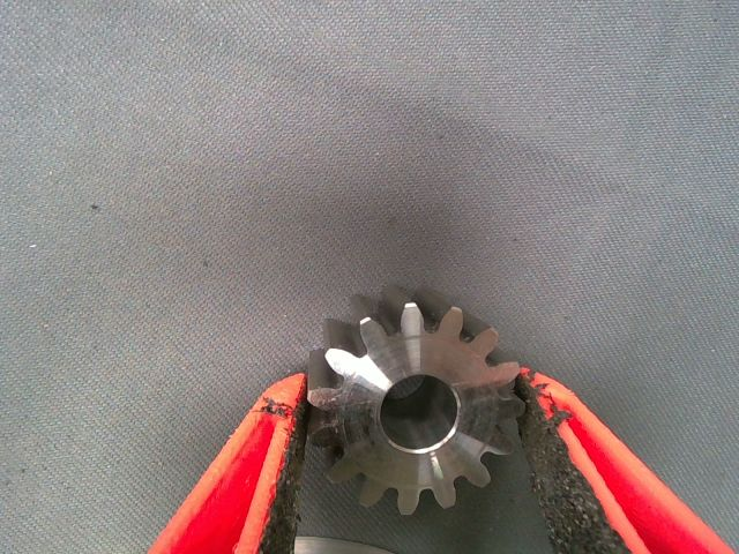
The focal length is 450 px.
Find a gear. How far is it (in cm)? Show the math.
Pixel: (407, 392)
Edges: (416, 294), (416, 507)
Span in pixels = 507 - 294 = 213 px
Actual span ≈ 4.2 cm
Depth = focal length * actual span / span in pixels = 450 * 4.2 / 213 = 8.9 cm
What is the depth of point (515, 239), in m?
0.102
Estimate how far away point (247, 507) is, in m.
0.068
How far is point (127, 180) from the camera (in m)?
0.090
